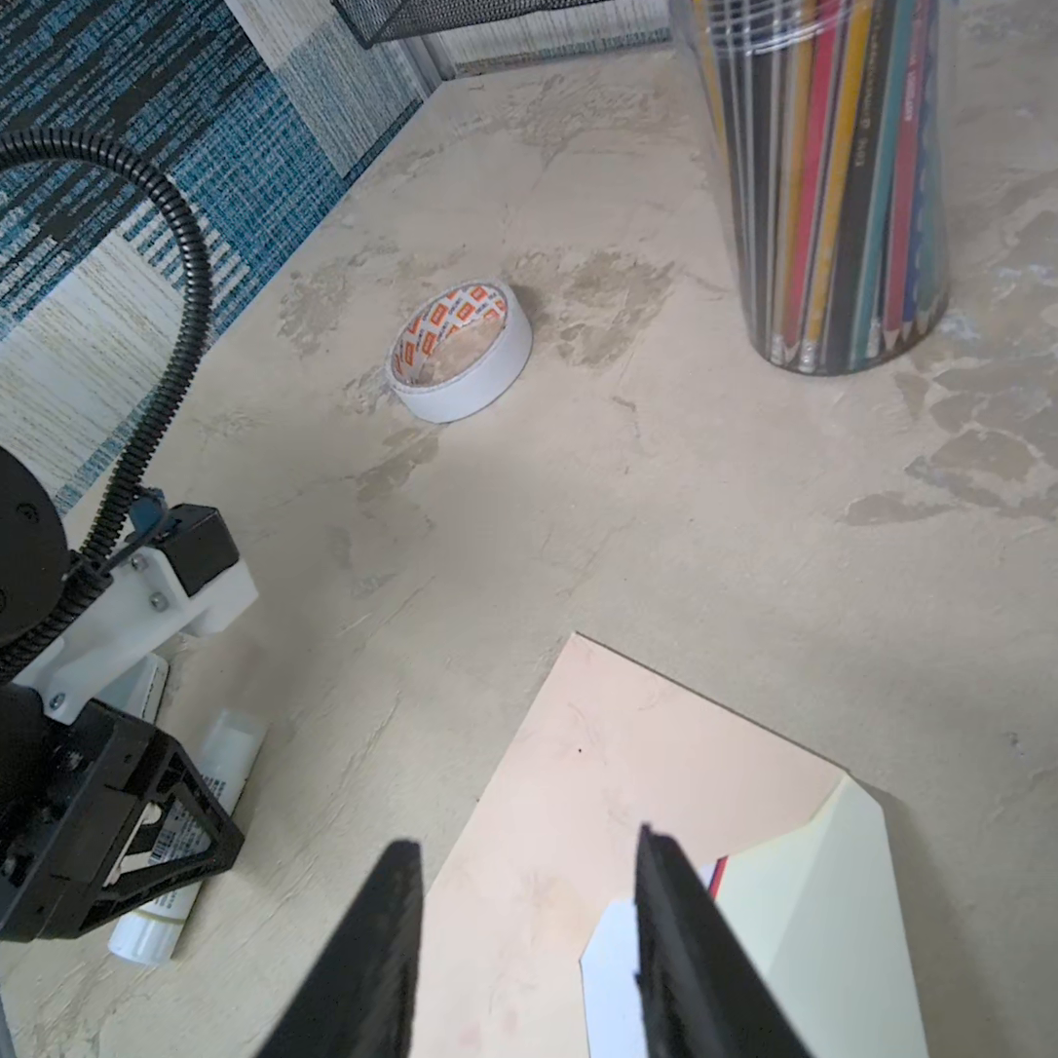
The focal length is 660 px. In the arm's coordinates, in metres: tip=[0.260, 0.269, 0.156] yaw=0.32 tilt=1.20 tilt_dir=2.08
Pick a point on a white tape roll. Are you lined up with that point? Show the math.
White tape roll: pixel (477, 302)
Going straight down, the gripper lands at: (726, 985)
Gap right in the image: about -0.087 m
Gap up in the image: about 0.339 m
Image right, in the arm's axes = (cos(yaw), sin(yaw)) = (cos(0.32), sin(0.32)) = (0.949, 0.315)
Image up, in the arm's axes = (-sin(yaw), cos(yaw)) = (-0.315, 0.949)
Move = gap right * image right + gap up * image up = -0.087 * (0.949, 0.315) + 0.339 * (-0.315, 0.949) = (-0.189, 0.294) m
New position = tip + move = (0.260, 0.269) + (-0.189, 0.294) = (0.071, 0.563) m
Length of the move = sqrt((-0.189)^2 + 0.294^2) = 0.350 m
Lined up (within 0.02 m)? 0.350 >= 0.02, so no
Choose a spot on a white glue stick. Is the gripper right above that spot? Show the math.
White glue stick: pixel (146, 931)
Going straight down, the gripper lands at: (726, 985)
Gap right in the image: about -0.229 m
Gap up in the image: about 0.024 m
Image right, in the arm's axes = (cos(yaw), sin(yaw)) = (cos(0.32), sin(0.32)) = (0.949, 0.315)
Image up, in the arm's axes = (-sin(yaw), cos(yaw)) = (-0.315, 0.949)
Move = gap right * image right + gap up * image up = -0.229 * (0.949, 0.315) + 0.024 * (-0.315, 0.949) = (-0.225, -0.049) m
New position = tip + move = (0.260, 0.269) + (-0.225, -0.049) = (0.035, 0.220) m
Length of the move = sqrt((-0.225)^2 + (-0.049)^2) = 0.230 m
Lined up (within 0.02 m)? 0.230 >= 0.02, so no
